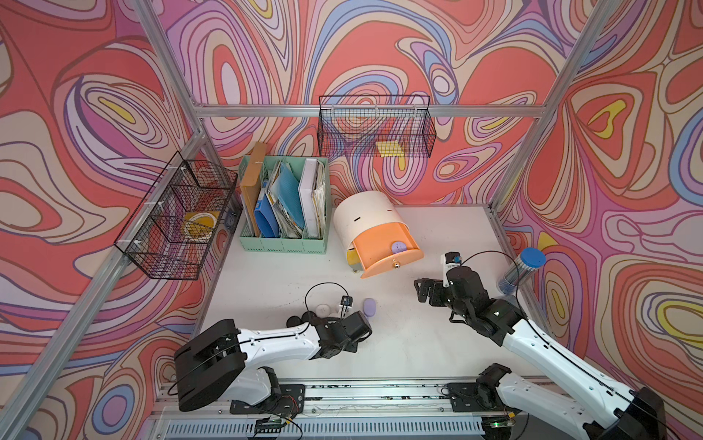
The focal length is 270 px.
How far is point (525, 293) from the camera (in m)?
0.977
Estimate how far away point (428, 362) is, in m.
0.824
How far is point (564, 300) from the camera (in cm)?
85.4
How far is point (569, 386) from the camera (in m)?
0.459
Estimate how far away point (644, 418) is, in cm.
39.0
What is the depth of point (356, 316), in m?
0.658
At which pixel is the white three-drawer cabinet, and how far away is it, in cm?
(354, 215), 92.1 cm
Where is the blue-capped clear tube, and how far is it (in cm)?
(530, 260), 80.5 cm
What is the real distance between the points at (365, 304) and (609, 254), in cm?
69.3
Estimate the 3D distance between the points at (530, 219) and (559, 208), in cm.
15.1
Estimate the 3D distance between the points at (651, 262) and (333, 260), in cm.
87.4
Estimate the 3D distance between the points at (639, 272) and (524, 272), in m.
0.252
